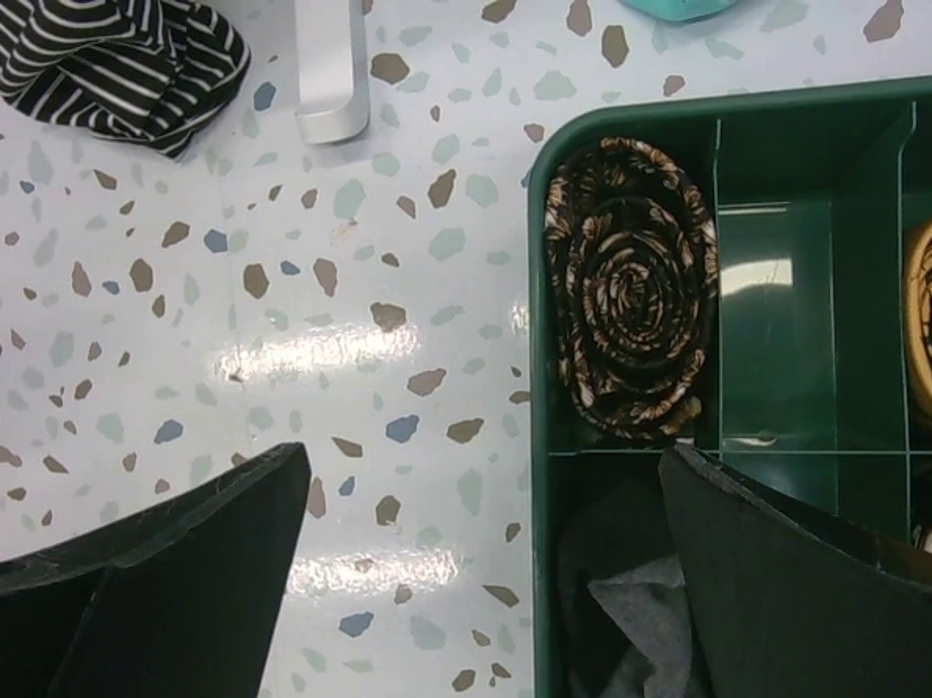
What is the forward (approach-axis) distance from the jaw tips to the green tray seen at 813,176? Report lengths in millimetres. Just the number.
138

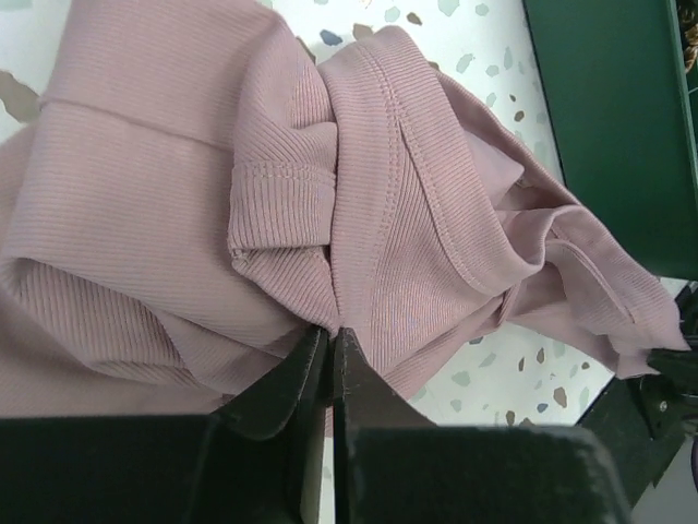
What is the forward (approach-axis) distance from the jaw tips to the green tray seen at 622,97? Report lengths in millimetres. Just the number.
150

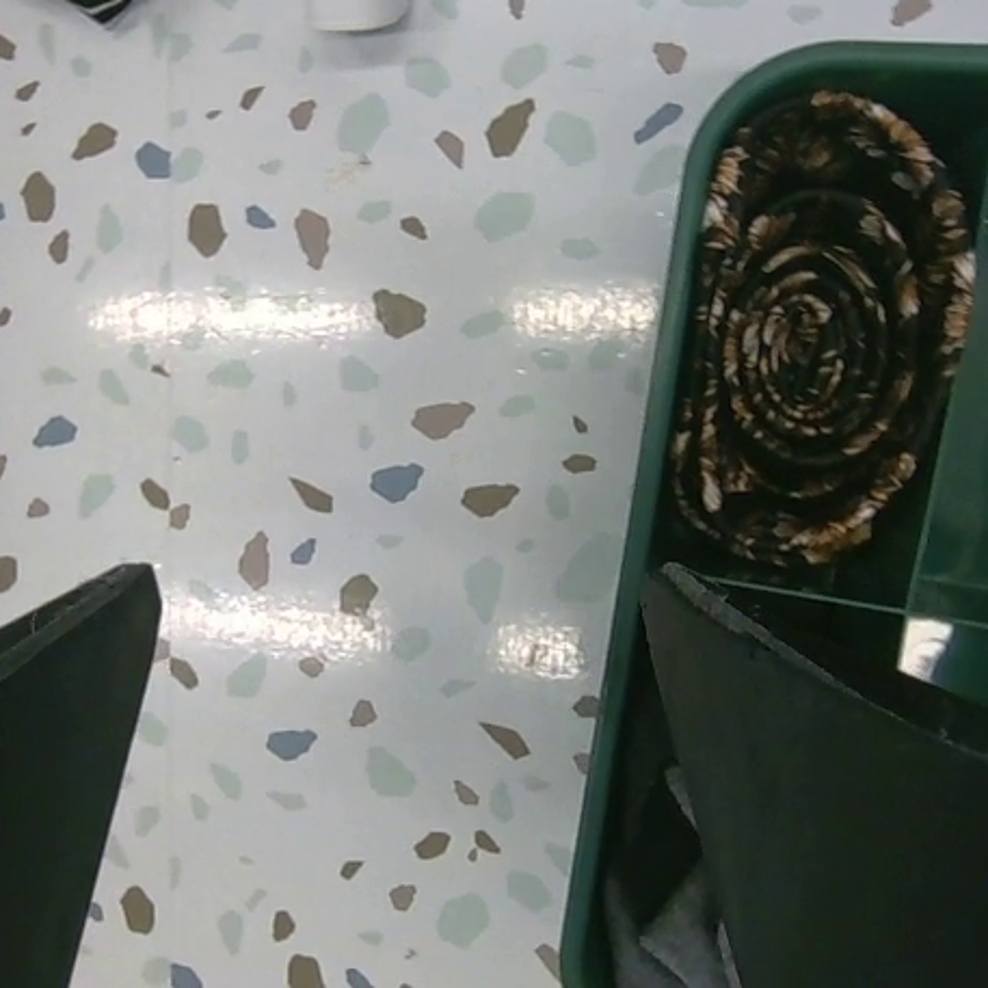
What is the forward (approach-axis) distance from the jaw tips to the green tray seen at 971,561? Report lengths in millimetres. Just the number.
57

